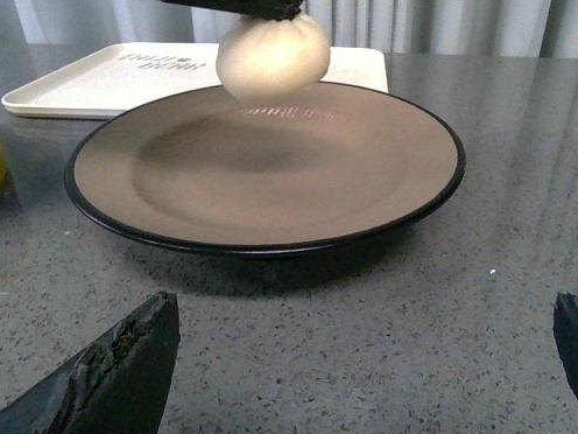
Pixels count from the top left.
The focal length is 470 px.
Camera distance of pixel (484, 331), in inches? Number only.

8.2

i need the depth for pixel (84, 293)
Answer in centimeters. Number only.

24.1

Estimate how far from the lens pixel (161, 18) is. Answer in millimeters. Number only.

712

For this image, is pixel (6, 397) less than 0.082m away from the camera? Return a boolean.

false

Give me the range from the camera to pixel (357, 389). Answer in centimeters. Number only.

18.6

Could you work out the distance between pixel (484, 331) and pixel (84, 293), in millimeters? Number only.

195

